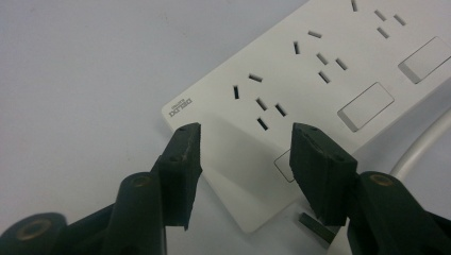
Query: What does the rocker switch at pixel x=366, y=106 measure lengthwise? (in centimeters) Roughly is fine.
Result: 3 centimeters.
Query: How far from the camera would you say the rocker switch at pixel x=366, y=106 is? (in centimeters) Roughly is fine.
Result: 12 centimeters.
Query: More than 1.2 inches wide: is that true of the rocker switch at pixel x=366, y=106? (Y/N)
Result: N.
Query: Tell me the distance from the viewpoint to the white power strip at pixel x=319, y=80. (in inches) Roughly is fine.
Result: 5 inches.
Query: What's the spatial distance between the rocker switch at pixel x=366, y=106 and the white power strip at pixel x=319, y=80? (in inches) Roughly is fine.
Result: 1 inch.
